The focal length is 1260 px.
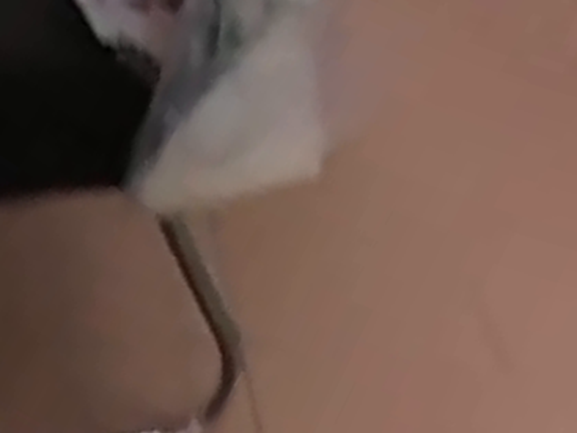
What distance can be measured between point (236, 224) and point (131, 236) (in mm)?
88

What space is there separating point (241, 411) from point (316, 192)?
0.267 meters

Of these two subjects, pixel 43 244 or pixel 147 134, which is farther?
pixel 43 244

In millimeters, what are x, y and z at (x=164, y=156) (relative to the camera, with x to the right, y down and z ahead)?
(-92, -45, 934)

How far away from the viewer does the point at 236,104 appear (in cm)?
90.1

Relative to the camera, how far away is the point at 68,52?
2.901 ft

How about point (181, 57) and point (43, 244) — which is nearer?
point (181, 57)

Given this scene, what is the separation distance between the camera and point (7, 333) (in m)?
1.163

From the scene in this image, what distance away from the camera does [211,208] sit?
100.8 cm

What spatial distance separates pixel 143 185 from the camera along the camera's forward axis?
959 millimetres

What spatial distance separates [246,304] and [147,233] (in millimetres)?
151

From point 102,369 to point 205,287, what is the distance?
168 mm

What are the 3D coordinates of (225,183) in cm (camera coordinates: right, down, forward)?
(-4.9, -2.6, 98.1)

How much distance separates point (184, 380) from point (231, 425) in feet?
0.246

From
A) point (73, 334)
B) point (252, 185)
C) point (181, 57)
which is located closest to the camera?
point (181, 57)

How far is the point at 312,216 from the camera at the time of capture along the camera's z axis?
42.66 inches

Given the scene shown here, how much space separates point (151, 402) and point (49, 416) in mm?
116

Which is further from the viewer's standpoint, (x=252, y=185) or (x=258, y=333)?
(x=258, y=333)

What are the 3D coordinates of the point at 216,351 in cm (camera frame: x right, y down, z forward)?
(-6.6, 12.4, 115.0)

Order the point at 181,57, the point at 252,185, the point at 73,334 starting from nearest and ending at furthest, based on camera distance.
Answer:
the point at 181,57 → the point at 252,185 → the point at 73,334

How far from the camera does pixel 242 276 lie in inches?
43.34

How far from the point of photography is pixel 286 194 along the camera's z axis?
1.032 metres

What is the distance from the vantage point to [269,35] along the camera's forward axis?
2.763 feet
